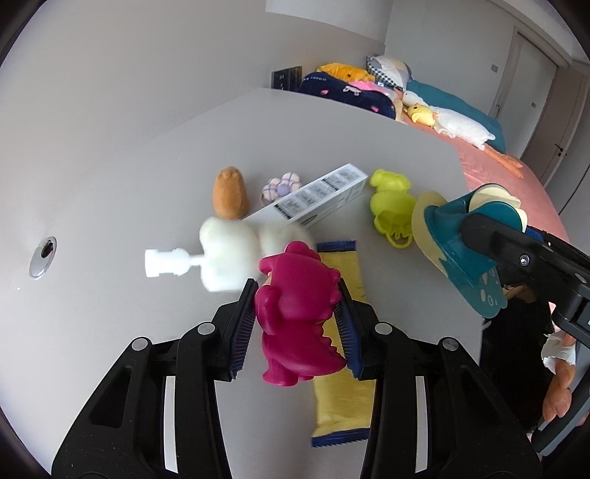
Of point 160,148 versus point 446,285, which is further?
point 160,148

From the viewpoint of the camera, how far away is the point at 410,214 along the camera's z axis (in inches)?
7.50

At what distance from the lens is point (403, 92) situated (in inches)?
53.36

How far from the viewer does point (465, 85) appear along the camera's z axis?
1757mm

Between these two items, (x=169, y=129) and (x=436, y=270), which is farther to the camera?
(x=169, y=129)

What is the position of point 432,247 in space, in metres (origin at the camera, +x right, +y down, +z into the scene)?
(0.075, 0.007, 0.110)

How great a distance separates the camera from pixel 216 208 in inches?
7.21

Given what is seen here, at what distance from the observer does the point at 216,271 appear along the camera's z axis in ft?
0.416

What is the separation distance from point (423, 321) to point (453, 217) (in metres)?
0.094

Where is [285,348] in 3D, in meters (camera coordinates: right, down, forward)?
(-0.005, 0.046, 0.084)

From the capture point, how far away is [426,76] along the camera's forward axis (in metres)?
1.940

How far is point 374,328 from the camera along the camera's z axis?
7.5 centimetres

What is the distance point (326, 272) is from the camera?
3.90 inches

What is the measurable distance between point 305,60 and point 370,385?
84.2 centimetres

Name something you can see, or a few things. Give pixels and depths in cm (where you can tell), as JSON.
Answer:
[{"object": "magenta dinosaur toy", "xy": [299, 313], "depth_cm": 8.9}, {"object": "lime plastic toy", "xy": [391, 203], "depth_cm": 19.2}, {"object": "yellow wrapper", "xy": [341, 369]}, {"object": "plastic clip", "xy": [221, 254], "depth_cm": 12.5}, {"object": "brown plush", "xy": [231, 193], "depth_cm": 17.6}, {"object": "white printed box", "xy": [317, 197], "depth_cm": 19.1}]

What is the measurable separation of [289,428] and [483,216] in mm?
161

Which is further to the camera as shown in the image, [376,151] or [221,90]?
[221,90]

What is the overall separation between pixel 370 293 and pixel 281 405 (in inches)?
4.16
